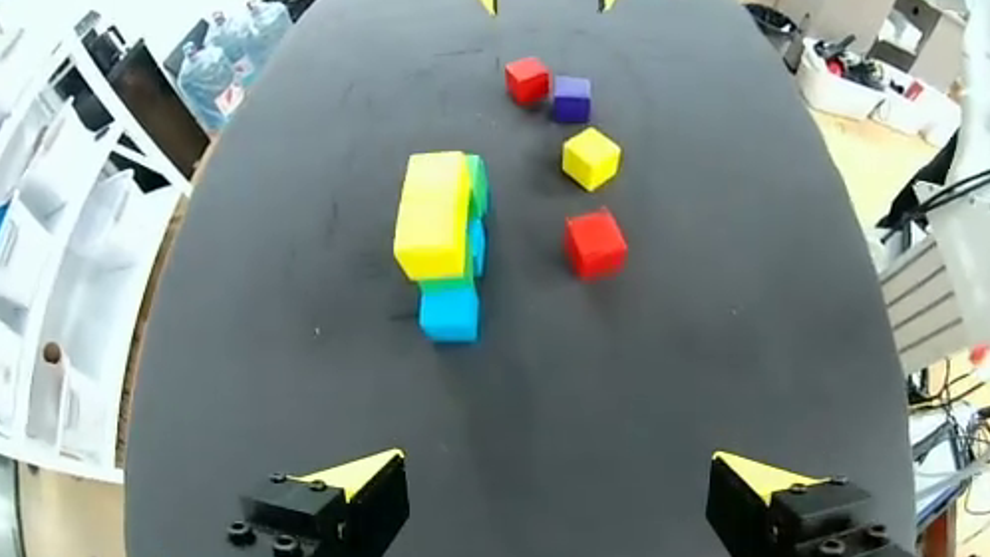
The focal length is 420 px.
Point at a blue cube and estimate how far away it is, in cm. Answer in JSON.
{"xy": [450, 305], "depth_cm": 24.1}
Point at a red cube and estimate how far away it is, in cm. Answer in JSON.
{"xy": [597, 247], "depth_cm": 25.8}
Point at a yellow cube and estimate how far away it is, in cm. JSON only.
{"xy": [591, 156], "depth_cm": 28.6}
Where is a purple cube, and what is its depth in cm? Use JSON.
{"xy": [569, 108], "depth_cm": 32.4}
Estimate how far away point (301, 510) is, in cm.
6.2
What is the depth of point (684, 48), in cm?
39.9
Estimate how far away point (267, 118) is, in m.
0.359
